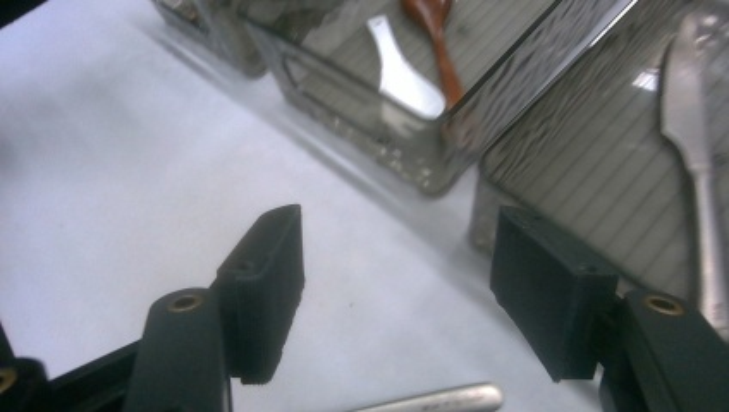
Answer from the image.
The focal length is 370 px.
A straight line from the white spoon seen at x=399, y=71 to the knife seen at x=693, y=155 would be 7 inches long.
Depth comparison of the knife seen at x=693, y=155 and the brown spoon seen at x=434, y=35: the farther is the brown spoon.
The range offset of point x=155, y=24 beyond the white spoon seen at x=399, y=71 is 4 inches.
Comparing point x=360, y=229 with point x=133, y=96, the object at greater depth is point x=133, y=96.
The camera is separated from point x=143, y=151 by 11 inches.
Seen from the camera, point x=439, y=242 lies at a depth of 9 inches.
The distance from the camera to point x=172, y=72 comes out to 13 inches.
The z-distance from the camera to point x=355, y=110 is 9 inches.
